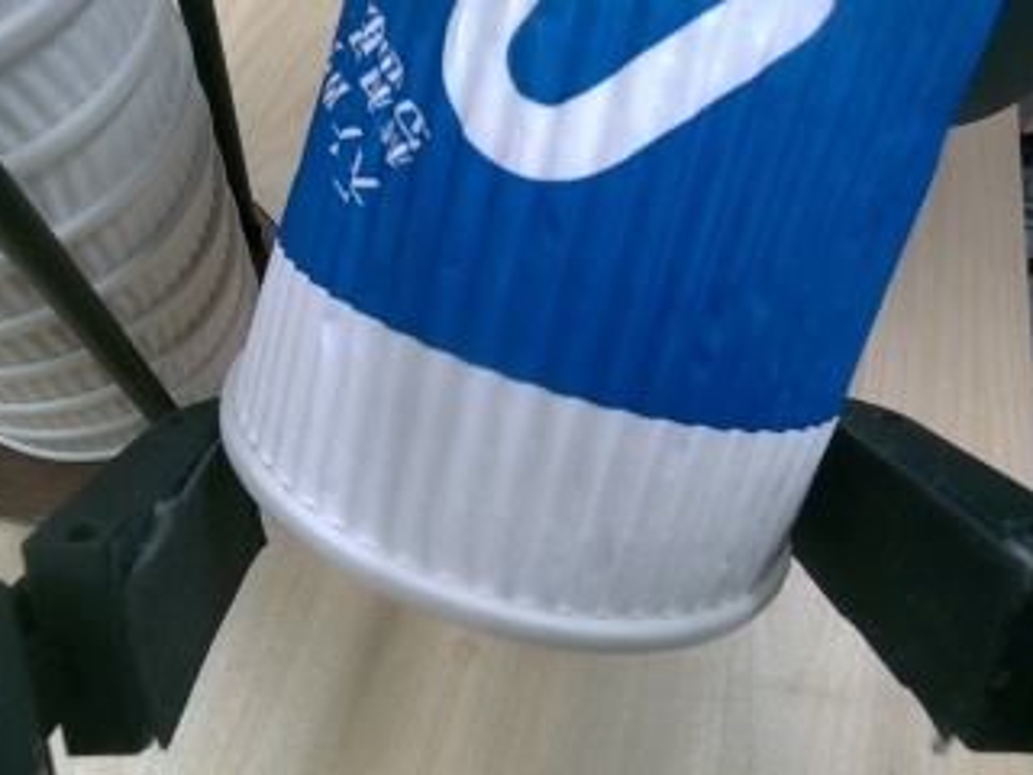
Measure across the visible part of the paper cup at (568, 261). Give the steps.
Physical size ≈ 6.0 cm
Endpoints: (298, 176), (855, 352)
Size in pixels = sqrt((855 - 298)^2 + (352 - 176)^2) = 584 px
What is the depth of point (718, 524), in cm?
7.3
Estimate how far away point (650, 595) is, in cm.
7.3
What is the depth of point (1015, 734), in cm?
6.6
